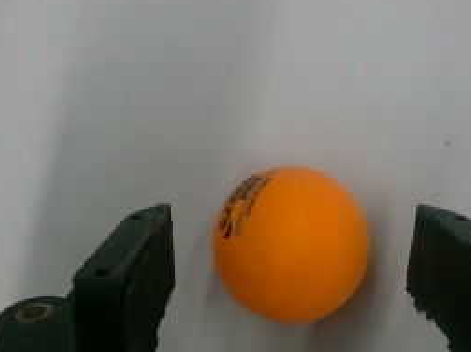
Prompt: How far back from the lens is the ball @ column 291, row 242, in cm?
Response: 8.9 centimetres

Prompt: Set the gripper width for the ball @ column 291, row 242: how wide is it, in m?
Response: 0.038 metres

